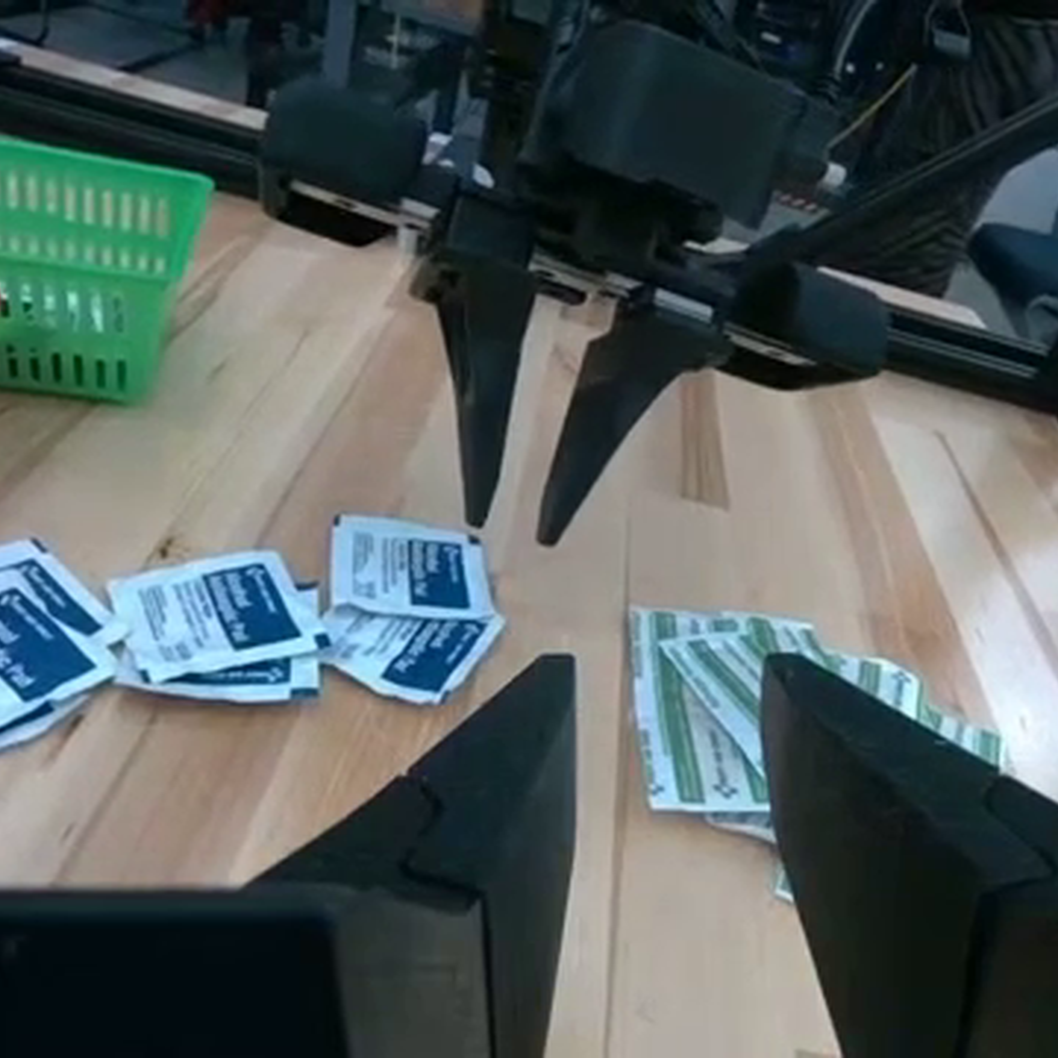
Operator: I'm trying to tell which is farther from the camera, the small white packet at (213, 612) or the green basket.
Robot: green basket
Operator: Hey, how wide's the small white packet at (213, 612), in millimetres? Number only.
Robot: 45
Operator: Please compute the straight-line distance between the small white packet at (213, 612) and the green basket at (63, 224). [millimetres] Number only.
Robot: 223
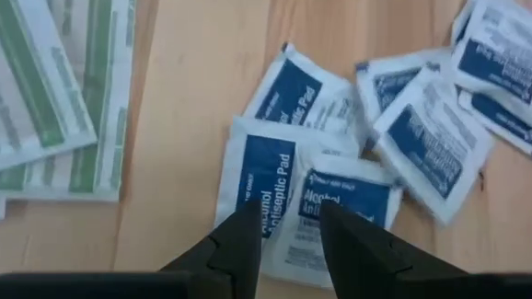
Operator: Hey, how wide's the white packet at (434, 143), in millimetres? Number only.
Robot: 51
